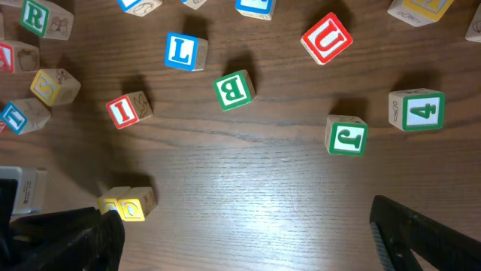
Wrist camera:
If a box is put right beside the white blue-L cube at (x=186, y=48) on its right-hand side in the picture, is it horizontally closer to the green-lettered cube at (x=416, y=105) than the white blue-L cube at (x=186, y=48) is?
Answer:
yes
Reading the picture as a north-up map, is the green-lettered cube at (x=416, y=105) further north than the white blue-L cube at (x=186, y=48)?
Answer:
no
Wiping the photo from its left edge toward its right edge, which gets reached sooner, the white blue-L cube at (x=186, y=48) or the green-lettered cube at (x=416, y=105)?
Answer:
the white blue-L cube
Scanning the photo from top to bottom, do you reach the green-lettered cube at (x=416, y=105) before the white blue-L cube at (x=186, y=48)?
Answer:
no
